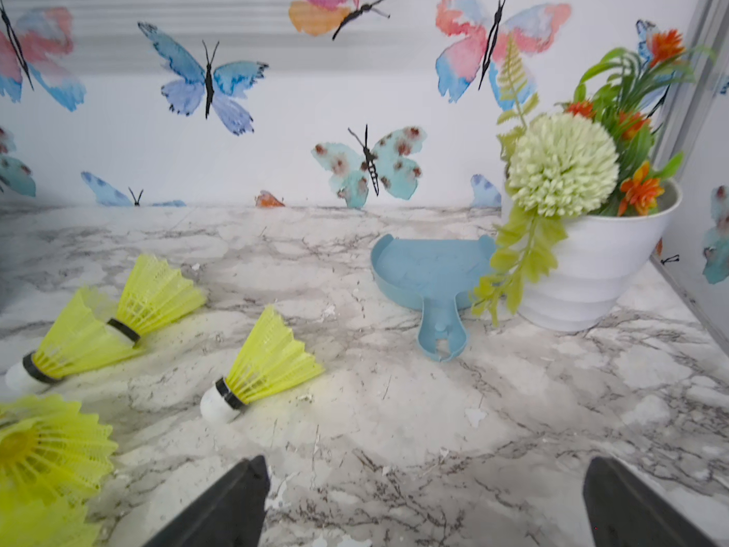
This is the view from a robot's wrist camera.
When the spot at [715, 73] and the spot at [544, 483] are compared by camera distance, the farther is the spot at [715, 73].
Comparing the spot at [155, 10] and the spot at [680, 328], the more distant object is the spot at [155, 10].
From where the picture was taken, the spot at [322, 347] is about 31 centimeters away.
